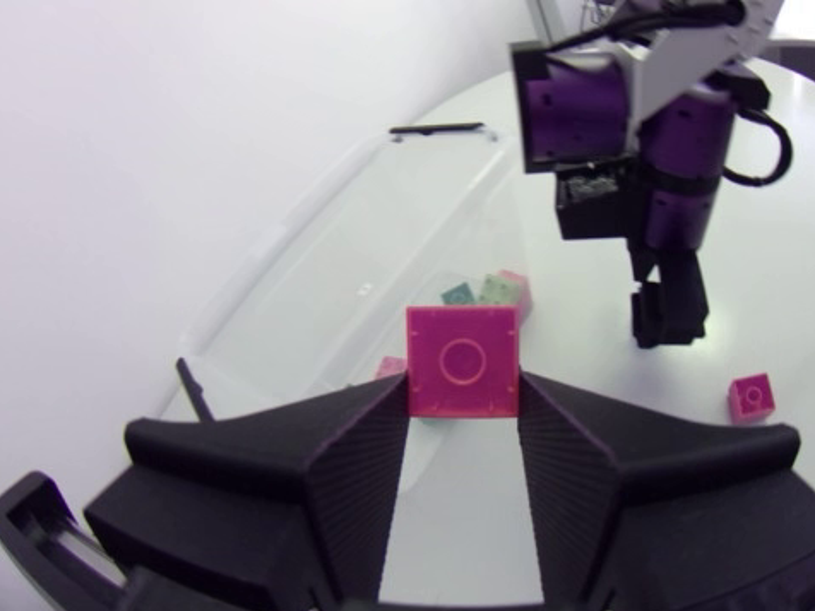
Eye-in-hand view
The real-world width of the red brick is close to 30 mm.
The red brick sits 102 mm from the camera.
